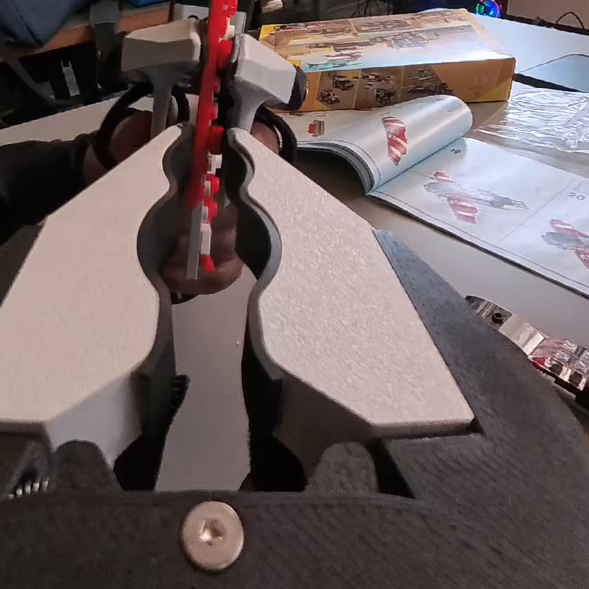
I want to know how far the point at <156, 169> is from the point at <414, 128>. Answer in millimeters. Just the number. 374
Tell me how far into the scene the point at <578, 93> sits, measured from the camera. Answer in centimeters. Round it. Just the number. 53
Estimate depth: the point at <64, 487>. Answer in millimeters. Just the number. 60
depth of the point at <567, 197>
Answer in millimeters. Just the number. 411
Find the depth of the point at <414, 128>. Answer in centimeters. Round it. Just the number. 44
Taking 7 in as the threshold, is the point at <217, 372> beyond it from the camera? yes
